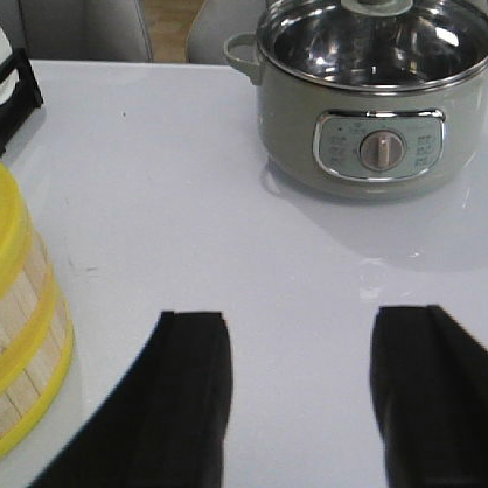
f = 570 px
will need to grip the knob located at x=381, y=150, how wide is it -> 4.0 centimeters
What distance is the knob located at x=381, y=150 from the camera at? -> 52.2 centimeters
